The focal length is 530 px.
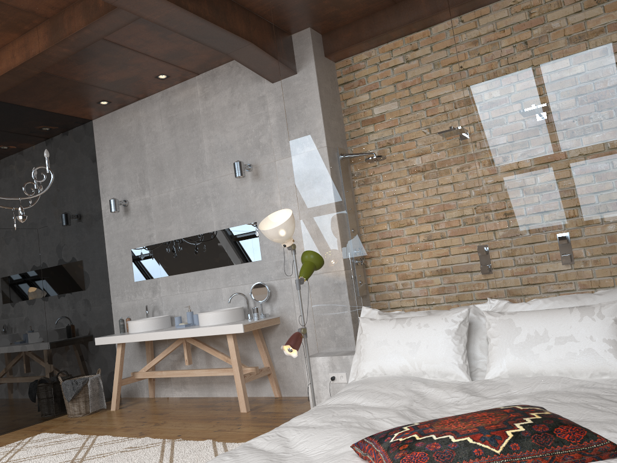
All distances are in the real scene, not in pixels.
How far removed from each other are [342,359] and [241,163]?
7.27 feet

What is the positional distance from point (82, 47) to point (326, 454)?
373cm

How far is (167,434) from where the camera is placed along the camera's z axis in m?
4.24

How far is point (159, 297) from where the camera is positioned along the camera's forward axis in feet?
19.5

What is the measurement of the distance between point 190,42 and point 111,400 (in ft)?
13.3

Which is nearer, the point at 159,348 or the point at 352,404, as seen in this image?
the point at 352,404

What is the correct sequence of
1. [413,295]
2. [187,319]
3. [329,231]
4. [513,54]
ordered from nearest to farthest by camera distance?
[513,54], [413,295], [329,231], [187,319]

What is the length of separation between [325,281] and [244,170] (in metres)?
1.60

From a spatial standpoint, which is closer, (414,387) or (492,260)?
(414,387)

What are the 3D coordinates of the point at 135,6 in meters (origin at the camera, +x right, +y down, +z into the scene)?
(-1.18, -1.54, 3.65)

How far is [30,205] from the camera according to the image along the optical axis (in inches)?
174

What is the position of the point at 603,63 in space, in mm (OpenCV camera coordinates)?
(1733, -986, 3139)

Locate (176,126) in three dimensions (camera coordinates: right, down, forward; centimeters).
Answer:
(-144, -114, 583)

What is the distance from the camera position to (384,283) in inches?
152

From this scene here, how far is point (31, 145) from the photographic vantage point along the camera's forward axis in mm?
5838

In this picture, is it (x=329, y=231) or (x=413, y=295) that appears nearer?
(x=413, y=295)

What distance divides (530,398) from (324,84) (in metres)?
2.74

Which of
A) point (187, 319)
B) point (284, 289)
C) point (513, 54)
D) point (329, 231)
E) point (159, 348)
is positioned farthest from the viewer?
point (159, 348)

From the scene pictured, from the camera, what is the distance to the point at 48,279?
5.76m

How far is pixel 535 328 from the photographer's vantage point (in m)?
2.80

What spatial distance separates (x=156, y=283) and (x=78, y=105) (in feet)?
7.21

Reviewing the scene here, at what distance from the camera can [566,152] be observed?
3.24 metres

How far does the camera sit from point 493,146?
3.47 meters
